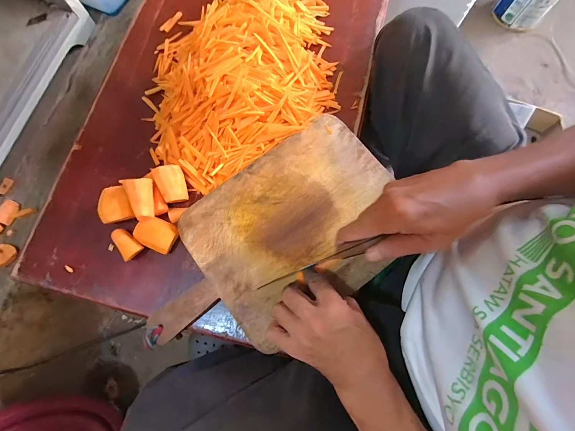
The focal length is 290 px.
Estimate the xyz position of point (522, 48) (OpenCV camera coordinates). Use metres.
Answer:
(0.840, -0.599, 1.041)

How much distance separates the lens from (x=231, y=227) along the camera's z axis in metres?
0.409

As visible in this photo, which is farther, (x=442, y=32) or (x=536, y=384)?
(x=442, y=32)

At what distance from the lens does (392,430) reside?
0.285 m

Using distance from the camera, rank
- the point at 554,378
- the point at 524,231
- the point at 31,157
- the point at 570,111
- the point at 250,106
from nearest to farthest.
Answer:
the point at 554,378 → the point at 524,231 → the point at 250,106 → the point at 31,157 → the point at 570,111

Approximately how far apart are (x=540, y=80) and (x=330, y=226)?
1127 mm

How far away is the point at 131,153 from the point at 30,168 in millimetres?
262

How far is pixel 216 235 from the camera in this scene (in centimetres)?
40.7

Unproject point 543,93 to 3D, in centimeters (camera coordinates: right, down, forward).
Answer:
(87.4, -41.6, 99.4)

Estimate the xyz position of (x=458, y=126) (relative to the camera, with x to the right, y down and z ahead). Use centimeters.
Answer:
(25.0, -13.1, 42.5)

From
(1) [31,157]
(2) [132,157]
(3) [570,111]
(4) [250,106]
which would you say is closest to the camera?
(4) [250,106]

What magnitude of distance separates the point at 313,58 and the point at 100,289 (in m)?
0.504

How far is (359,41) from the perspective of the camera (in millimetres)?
530

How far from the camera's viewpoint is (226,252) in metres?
0.403

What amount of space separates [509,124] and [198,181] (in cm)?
45.6

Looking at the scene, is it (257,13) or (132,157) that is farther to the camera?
(132,157)

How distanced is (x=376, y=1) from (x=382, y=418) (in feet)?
2.218

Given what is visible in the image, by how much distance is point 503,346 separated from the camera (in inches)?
8.58

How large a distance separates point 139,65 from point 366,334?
55.8 centimetres

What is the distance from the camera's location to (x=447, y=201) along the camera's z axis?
0.278 metres

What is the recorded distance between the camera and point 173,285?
0.421m

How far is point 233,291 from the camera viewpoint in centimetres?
39.0
